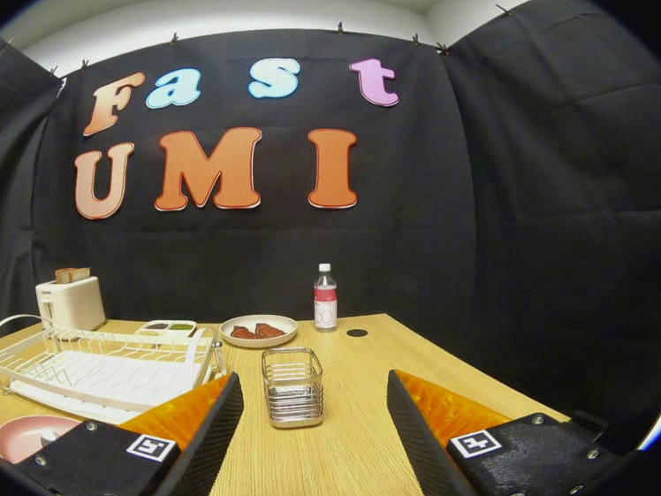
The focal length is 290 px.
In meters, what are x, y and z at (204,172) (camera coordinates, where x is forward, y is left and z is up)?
(0.831, 0.395, 0.277)

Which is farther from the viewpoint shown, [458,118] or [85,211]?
[458,118]

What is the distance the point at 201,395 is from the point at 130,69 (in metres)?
1.405

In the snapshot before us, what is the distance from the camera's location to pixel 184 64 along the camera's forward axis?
2.675 ft

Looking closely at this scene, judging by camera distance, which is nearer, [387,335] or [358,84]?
[387,335]

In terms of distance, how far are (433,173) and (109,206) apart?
3.706 feet

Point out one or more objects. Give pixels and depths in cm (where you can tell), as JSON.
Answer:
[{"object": "pale dish", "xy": [260, 330], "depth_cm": 69.0}, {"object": "pink plate", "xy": [26, 434]}, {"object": "shallow tray", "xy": [167, 328], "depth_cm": 65.8}, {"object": "cream toaster", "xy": [71, 301], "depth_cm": 47.1}, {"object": "white dish rack", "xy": [101, 362], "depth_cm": 38.2}, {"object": "clear bottle", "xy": [325, 296]}]

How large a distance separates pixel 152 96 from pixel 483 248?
4.518 feet

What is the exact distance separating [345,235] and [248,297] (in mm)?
375

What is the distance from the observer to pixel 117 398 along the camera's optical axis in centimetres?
24.4

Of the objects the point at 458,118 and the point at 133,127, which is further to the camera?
the point at 458,118

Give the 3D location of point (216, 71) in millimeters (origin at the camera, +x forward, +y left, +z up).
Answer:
(837, 415, 774)

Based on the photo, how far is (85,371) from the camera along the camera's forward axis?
32.4 centimetres

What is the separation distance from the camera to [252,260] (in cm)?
85.9

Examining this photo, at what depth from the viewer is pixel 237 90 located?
850 mm

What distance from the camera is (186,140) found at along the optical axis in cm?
82.0

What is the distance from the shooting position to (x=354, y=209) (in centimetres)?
91.5

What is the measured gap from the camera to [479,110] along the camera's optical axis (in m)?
0.876
